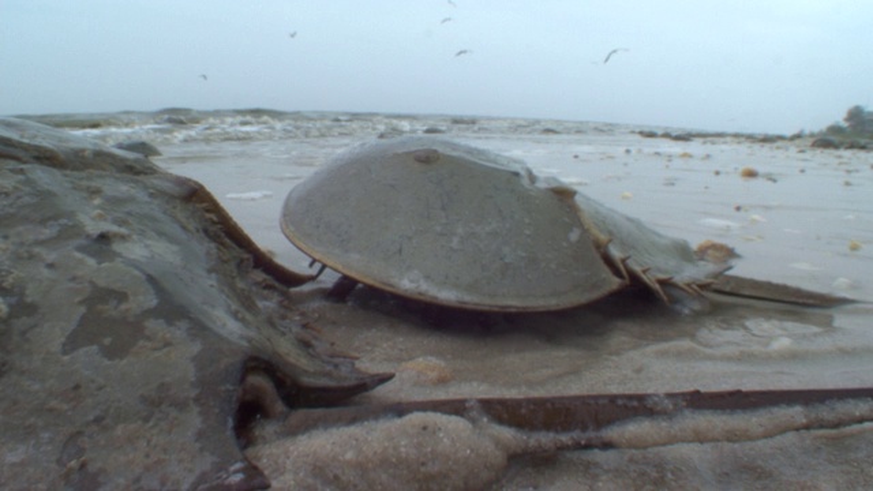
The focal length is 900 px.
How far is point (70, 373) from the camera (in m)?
0.292
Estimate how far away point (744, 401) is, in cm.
33.1
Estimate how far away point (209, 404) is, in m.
0.292
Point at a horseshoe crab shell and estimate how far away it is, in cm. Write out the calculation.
Pixel: (474, 231)
Opposite edges: (289, 198), (719, 272)
Size in pixels = √((719 - 289)² + (272 - 198)²) = 436 px
Actual size ≈ 22.0 cm
Distance from the camera = focal length · actual size / size in pixels = 900 · 22.0 / 436 = 45.4 cm
